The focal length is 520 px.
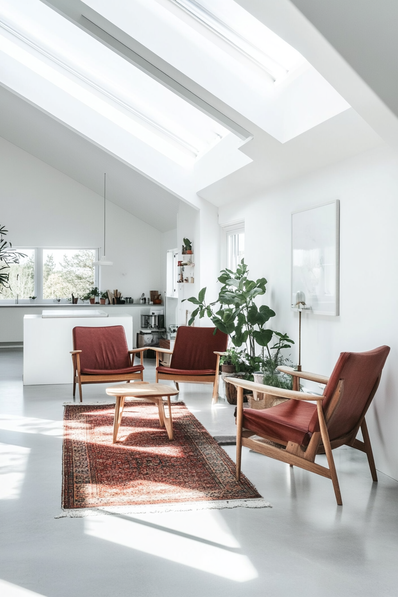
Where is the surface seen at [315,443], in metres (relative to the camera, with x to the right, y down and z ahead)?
(0.66, 0.83, 2.96)

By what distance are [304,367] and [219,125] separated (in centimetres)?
289

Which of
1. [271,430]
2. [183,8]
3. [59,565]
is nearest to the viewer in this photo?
[59,565]

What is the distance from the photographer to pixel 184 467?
3549mm

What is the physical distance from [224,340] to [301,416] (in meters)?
2.68

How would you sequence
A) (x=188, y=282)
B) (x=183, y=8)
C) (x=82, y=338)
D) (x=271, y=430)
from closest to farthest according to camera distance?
(x=271, y=430) < (x=183, y=8) < (x=82, y=338) < (x=188, y=282)

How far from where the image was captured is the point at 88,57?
569 cm

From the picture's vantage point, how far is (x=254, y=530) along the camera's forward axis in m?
2.64

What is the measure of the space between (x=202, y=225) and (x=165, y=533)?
496 centimetres

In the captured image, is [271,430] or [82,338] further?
[82,338]

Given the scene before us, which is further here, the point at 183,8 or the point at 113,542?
the point at 183,8

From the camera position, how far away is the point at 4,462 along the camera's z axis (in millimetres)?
3594

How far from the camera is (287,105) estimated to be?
13.8 ft

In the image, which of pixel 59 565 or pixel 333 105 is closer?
pixel 59 565

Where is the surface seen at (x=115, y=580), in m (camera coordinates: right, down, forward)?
(-0.35, 1.19, 2.18)

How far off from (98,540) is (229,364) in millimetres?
3276

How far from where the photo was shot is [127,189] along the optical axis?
907cm

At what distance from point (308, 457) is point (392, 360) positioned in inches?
35.8

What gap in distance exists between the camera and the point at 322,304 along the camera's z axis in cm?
427

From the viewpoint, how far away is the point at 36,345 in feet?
21.1

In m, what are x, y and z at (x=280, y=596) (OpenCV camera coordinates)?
(0.33, 1.19, 2.07)

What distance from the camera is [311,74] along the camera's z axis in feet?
12.5

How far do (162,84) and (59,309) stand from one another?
5.69m
